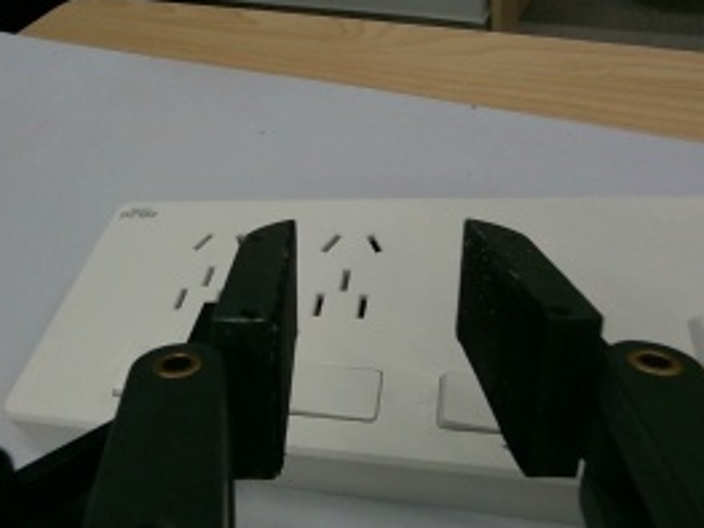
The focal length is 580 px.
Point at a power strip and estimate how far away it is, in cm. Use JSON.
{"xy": [697, 274], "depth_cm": 14.8}
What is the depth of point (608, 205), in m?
0.170
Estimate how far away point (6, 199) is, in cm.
27.6
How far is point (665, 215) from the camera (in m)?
0.163
